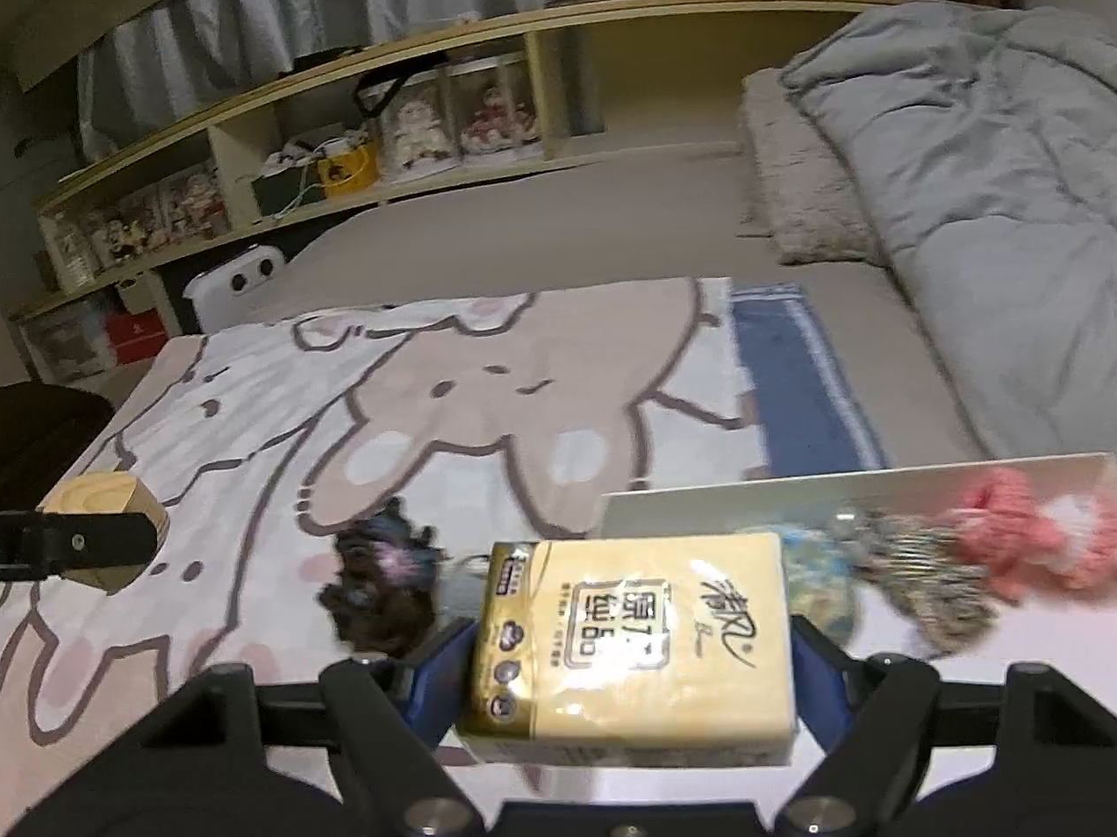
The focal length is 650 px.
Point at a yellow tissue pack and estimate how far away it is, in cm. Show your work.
Position in the image: (618, 652)
Edge pixels: (474, 659), (790, 648)
Span in pixels = √((790 - 474)² + (659 - 648)²) = 316 px
Real span ≈ 6.0 cm
Depth = focal length · real span / span in pixels = 650 · 6.0 / 316 = 12.3 cm
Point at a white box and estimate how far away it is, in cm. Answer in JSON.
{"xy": [1105, 660], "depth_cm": 26.6}
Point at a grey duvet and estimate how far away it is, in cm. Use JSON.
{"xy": [1100, 236], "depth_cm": 42.5}
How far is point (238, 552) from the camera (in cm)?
41.6
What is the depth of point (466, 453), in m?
0.48
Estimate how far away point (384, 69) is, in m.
1.02
